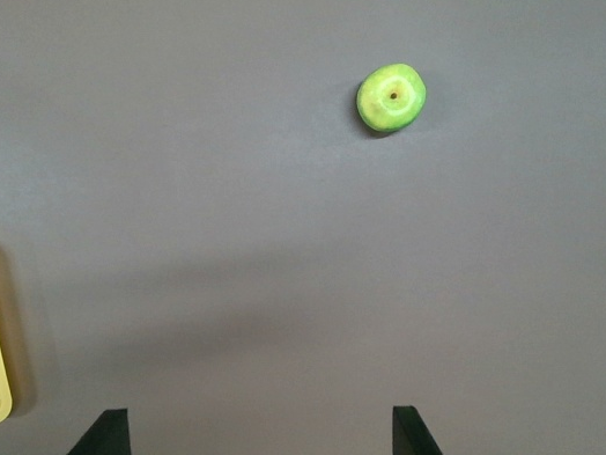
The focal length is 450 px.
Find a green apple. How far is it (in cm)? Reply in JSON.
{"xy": [392, 94], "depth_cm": 53.0}
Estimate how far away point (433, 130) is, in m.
0.593
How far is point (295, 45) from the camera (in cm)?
57.8
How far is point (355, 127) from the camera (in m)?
0.593
